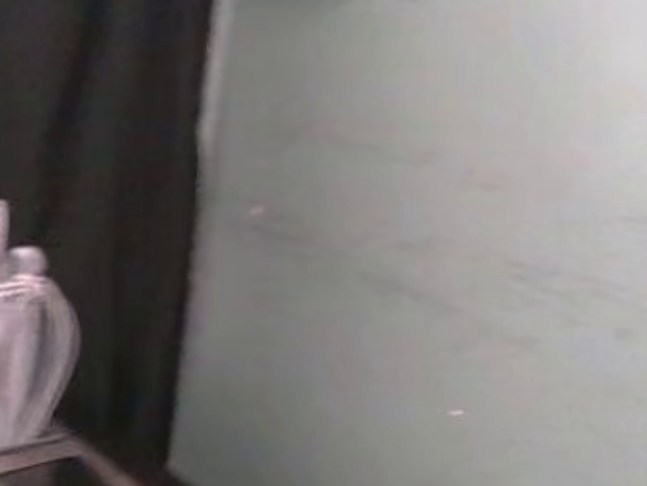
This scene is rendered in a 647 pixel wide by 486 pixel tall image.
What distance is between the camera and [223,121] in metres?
1.00

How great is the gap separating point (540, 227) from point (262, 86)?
1.269ft

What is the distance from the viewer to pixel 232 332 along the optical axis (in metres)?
1.01

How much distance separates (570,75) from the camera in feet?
2.43

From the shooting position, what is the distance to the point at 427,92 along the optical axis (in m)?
0.83

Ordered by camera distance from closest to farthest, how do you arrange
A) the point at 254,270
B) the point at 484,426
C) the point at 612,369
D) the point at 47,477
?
the point at 47,477
the point at 612,369
the point at 484,426
the point at 254,270

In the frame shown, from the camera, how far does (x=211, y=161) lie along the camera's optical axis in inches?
40.08

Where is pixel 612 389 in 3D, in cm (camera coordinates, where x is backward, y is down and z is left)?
(-72.9, 13.6, -26.4)

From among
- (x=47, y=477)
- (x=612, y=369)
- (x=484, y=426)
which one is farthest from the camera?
(x=484, y=426)

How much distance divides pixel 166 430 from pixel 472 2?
68.9 cm

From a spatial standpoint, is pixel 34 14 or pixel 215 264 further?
pixel 215 264

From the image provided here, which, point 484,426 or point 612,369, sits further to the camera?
point 484,426

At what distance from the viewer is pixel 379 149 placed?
2.834 ft

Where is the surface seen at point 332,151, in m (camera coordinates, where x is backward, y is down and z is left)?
(-0.902, -0.104, -0.008)

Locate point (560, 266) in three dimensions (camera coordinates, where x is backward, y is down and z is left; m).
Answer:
(-0.754, 0.024, -0.221)

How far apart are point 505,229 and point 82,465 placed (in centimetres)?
54.0

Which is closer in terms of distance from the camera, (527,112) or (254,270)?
(527,112)

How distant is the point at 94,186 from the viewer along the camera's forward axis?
0.97m

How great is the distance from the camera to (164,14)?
945 millimetres

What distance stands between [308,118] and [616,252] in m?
0.38

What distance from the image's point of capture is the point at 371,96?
0.87 metres

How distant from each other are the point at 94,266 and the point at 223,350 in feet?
0.68

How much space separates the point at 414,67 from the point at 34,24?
43.4 cm
